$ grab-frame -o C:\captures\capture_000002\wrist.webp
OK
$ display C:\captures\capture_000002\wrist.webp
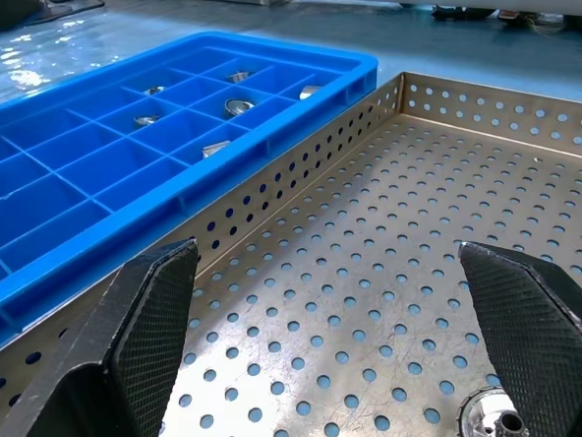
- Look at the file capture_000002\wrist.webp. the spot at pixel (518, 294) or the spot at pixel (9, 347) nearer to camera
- The spot at pixel (518, 294)
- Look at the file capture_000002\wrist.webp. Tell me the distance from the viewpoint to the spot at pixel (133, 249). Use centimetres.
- About 18.3 centimeters
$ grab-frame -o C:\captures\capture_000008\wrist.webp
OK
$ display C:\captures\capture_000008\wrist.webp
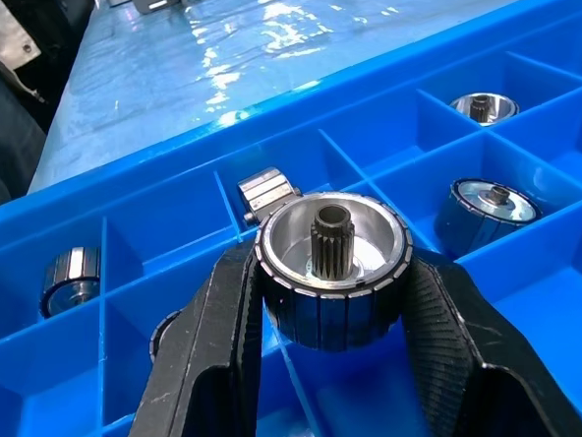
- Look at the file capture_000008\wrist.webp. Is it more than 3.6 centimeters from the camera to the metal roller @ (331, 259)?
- Yep
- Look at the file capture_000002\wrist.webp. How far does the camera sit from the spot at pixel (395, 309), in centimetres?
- About 19.7 centimeters
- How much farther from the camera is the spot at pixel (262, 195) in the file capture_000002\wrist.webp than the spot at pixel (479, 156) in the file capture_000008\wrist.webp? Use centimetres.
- 8.2 centimeters
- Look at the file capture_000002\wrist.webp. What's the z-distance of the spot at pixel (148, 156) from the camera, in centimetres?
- About 27.3 centimeters
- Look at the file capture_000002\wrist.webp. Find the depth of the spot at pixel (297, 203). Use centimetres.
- About 27.0 centimeters
